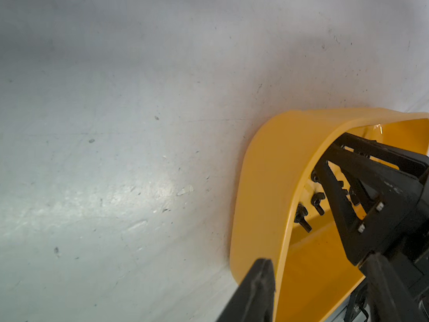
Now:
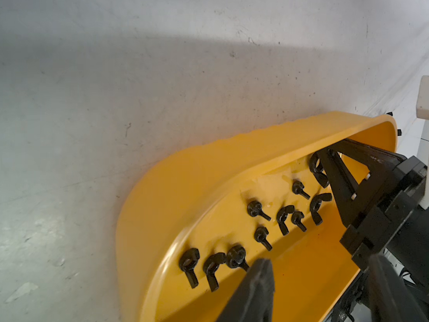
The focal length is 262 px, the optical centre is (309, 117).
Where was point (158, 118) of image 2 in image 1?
[275, 84]
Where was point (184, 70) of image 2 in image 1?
[296, 52]
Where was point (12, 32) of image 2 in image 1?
[226, 9]
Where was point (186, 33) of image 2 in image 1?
[302, 25]
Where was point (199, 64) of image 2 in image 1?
[304, 49]
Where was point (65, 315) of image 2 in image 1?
[199, 219]
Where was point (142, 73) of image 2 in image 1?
[274, 49]
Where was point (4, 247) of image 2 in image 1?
[187, 152]
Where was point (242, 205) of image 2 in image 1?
[309, 170]
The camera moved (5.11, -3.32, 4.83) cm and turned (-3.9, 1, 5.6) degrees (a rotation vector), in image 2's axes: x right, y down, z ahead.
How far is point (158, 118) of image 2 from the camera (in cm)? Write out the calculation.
Match in image 1: (275, 84)
Lens distortion: small
With the camera's turn undone = (275, 84) rotated by (3.9, -1, -5.6) degrees = (266, 69)
Parallax in x = 266 − 158 = 108 px
Pixels from centre = 266 − 309 = -43 px
Depth = (focal length × move right − pixels from centre × move ahead) ÷ parallax = (262 × 5.11 − (-43) × 4.83) ÷ 108 = (1338.82 − (-207.69)) ÷ 108 = 1546.51 ÷ 108 = 14.3 cm
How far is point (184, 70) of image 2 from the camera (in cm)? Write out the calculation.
Match in image 1: (296, 52)
Lens distortion: small, but non-square pixels can throw off triangulation
Depth by eye ≈ 14.7 cm
